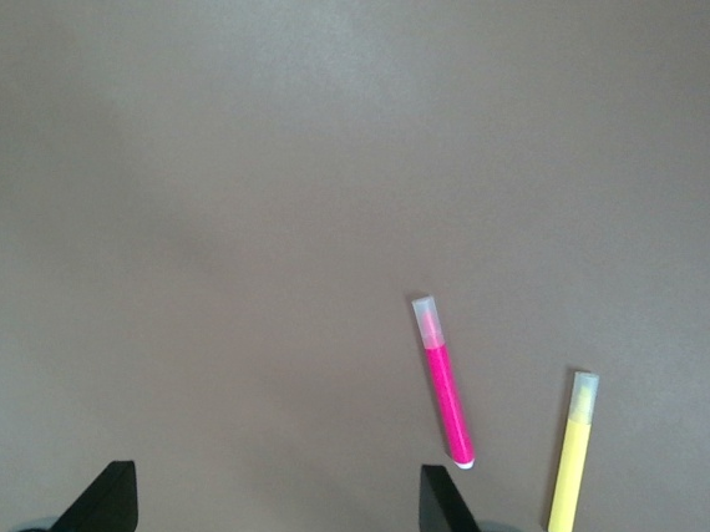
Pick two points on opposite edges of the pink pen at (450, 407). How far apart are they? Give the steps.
Actual span ≈ 13.4 cm
Opposite edges: (422, 299), (466, 468)
Span in the image = sqrt((466 - 422)^2 + (468 - 299)^2) = 175 px
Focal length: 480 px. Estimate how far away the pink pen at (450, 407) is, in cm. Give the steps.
Distance from the camera = focal length * actual span / span in the image = 480 * 13.4 / 175 = 36.8 cm
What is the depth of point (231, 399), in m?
0.381
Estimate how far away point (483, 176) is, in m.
0.330
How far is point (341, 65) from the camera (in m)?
0.329
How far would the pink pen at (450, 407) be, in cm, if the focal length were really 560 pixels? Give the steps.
Distance from the camera = focal length * actual span / span in the image = 560 * 13.4 / 175 = 42.9 cm
